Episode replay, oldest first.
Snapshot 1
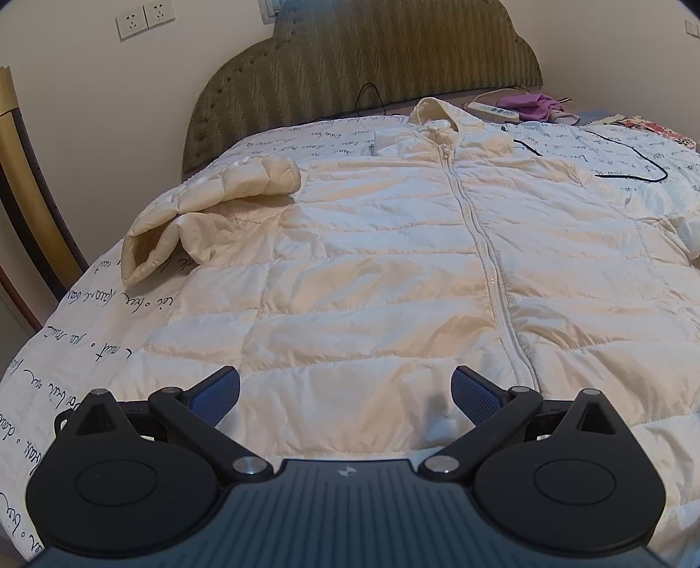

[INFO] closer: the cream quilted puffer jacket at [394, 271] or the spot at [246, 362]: spot at [246, 362]
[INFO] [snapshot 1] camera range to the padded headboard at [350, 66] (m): 0.98
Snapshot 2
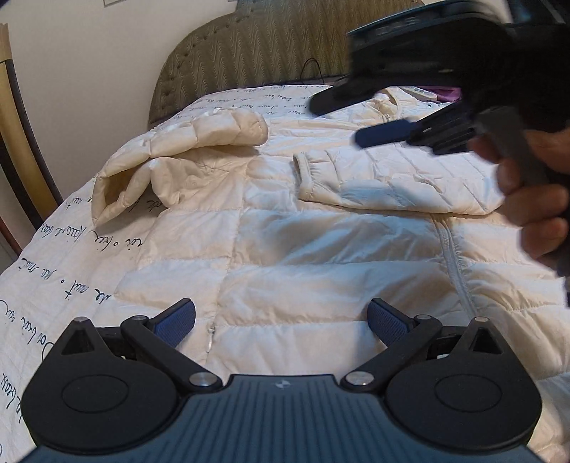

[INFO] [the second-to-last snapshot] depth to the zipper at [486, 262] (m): 0.26
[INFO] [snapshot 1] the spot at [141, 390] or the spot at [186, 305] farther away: spot at [186, 305]
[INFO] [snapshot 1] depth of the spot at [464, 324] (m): 0.20
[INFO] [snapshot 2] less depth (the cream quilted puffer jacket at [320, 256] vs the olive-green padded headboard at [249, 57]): cream quilted puffer jacket
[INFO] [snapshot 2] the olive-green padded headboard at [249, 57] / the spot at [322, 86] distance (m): 0.41
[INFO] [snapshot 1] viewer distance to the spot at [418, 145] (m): 0.45
